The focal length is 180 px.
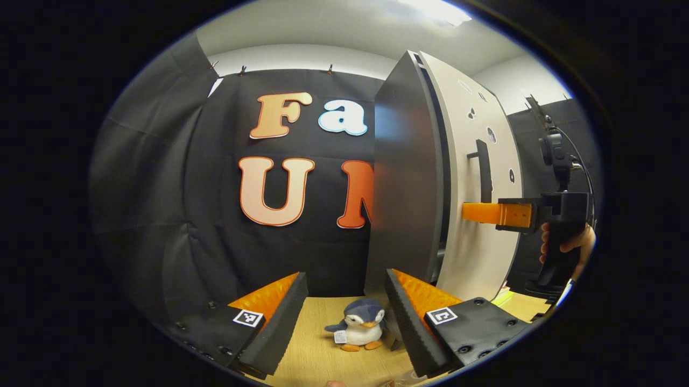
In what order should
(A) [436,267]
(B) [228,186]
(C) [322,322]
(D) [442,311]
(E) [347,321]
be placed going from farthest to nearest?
(B) [228,186] > (C) [322,322] > (E) [347,321] > (A) [436,267] > (D) [442,311]

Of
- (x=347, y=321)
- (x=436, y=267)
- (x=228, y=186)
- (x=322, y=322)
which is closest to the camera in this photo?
(x=436, y=267)

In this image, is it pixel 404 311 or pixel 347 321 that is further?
pixel 347 321

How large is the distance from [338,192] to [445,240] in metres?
0.50

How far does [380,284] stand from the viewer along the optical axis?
1.411 feet

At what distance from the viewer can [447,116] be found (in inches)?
9.61

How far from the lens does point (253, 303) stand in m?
0.08

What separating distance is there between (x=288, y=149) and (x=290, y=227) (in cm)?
36.7

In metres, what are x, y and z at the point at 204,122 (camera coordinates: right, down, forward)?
(-0.692, -0.421, 0.585)

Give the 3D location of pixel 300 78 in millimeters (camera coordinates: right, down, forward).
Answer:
(-236, -760, 750)

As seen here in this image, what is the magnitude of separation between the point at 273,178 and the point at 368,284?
58.6cm

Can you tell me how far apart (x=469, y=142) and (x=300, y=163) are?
592 mm

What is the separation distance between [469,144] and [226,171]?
2.796ft

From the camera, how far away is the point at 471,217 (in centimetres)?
20.3

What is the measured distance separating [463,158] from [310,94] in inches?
32.66

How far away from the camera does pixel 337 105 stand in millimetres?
766

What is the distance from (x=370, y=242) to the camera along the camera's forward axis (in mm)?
567

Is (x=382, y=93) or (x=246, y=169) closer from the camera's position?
(x=382, y=93)

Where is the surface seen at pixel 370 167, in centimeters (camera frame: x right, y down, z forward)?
(12.0, -13.2, 70.6)

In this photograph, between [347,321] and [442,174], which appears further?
[347,321]

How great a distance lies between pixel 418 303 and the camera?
84mm

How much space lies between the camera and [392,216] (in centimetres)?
42.3

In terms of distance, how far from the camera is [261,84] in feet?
2.27
